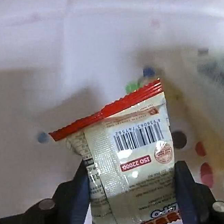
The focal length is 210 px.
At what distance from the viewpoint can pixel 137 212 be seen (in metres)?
0.107

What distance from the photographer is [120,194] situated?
107mm

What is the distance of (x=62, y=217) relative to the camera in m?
0.074

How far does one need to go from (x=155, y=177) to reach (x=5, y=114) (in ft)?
0.530

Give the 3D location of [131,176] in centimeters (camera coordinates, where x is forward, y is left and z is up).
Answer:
(10.8, -1.0, -3.4)

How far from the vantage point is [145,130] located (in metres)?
0.112

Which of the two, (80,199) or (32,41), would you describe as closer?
(80,199)

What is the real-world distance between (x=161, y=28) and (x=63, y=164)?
19.0cm

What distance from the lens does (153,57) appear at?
0.733 feet

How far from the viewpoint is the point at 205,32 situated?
9.54 inches

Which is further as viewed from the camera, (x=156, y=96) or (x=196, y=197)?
(x=156, y=96)

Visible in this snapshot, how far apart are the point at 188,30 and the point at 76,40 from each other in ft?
0.454

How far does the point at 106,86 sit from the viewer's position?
0.210 m

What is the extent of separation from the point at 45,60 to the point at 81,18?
0.070 m

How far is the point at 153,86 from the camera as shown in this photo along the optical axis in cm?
11.5

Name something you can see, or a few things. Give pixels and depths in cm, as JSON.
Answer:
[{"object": "barcode", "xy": [139, 136], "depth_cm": 11.1}]

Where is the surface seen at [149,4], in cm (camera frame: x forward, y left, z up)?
(25.0, -4.7, 14.3)

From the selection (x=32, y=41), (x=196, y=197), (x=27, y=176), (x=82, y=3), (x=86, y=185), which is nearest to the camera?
(x=196, y=197)
